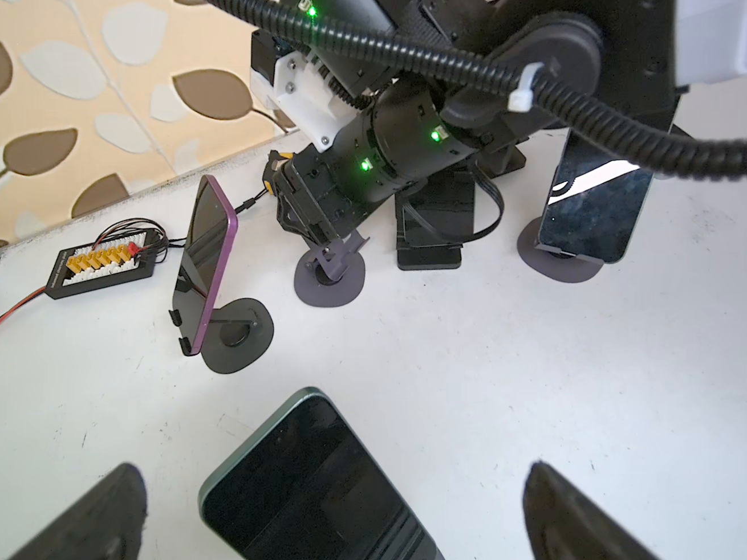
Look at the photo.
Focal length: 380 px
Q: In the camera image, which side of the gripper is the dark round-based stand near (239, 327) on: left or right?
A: Left
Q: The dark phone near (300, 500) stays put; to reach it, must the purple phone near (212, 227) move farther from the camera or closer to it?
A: Closer
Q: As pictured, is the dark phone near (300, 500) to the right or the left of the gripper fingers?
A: Left
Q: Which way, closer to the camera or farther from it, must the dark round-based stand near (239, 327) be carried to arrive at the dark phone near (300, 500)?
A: Closer
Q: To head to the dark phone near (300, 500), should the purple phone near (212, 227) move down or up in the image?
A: Down
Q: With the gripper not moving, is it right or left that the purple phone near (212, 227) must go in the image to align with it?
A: Right
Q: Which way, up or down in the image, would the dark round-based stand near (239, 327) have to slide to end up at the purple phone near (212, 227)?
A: Up
